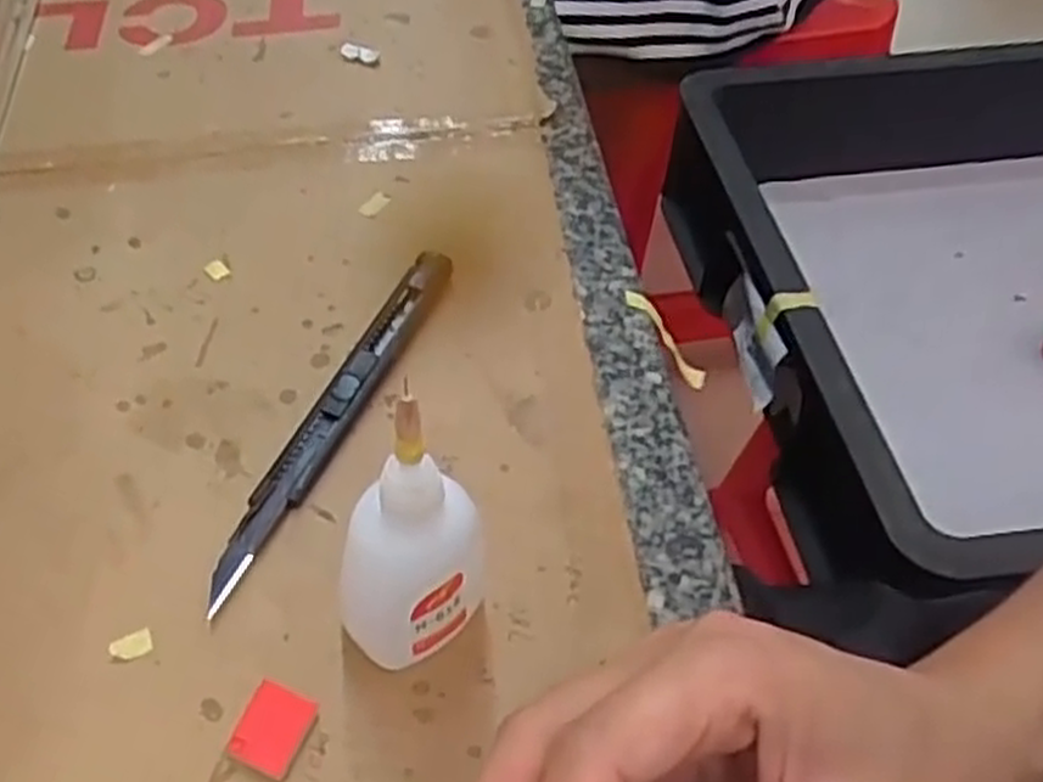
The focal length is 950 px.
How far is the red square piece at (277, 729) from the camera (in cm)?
26.6
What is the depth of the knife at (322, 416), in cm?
33.5
